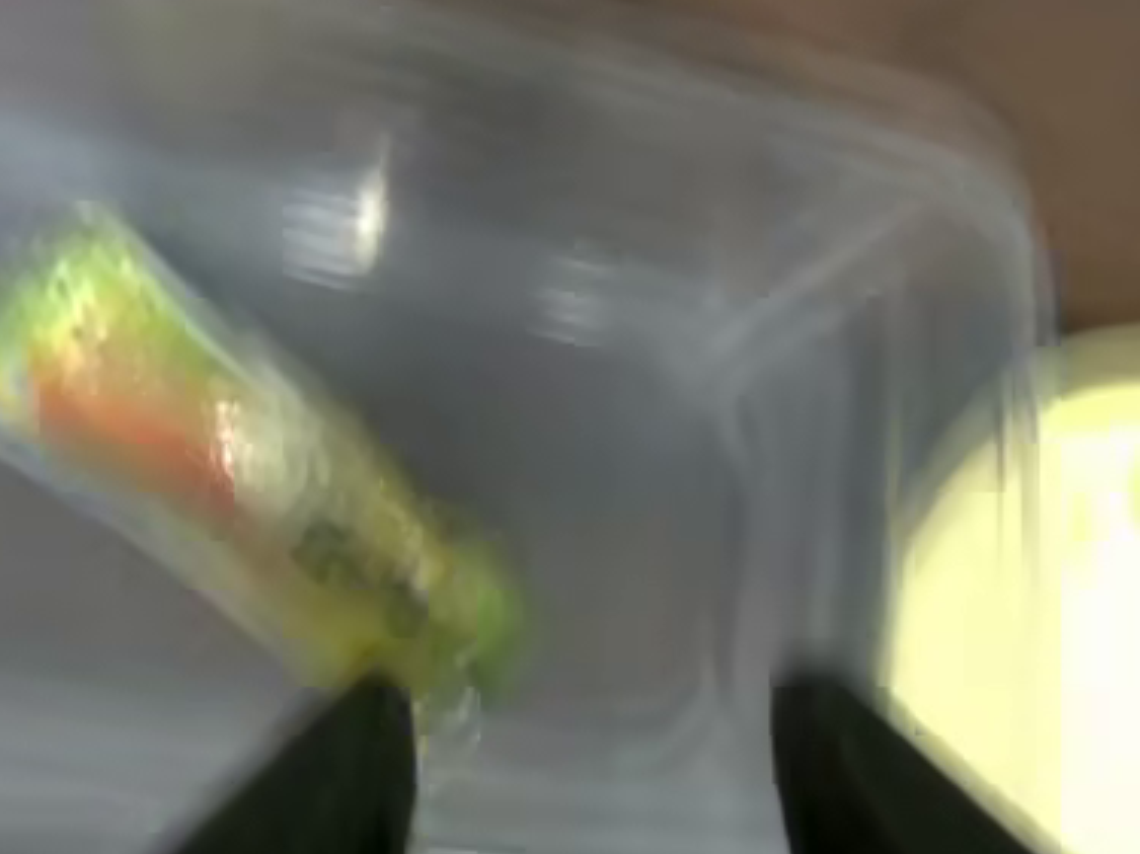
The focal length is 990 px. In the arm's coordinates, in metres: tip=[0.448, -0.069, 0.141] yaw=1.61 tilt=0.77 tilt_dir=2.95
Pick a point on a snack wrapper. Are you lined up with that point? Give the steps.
Snack wrapper: at (211, 481)
Going straight down, the gripper lands at: (447, 676)
Gap right in the picture ≈ -0.053 m
Gap up in the picture ≈ 0.040 m
Picture right, in the arm's axes = (cos(yaw), sin(yaw)) = (cos(1.61), sin(1.61)) = (-0.039, 0.999)
Picture up, in the arm's axes = (-sin(yaw), cos(yaw)) = (-0.999, -0.039)
Move = gap right × picture right + gap up × picture up = -0.053 × (-0.039, 0.999) + 0.040 × (-0.999, -0.039) = (-0.038, -0.055) m
Goal = tip + move = (0.448, -0.069) + (-0.038, -0.055) = (0.410, -0.124) m
Length of the move = √((-0.038)² + (-0.055)²) = 0.067 m
Lined up (within 0.02 m)? 0.067 ≥ 0.02, so no
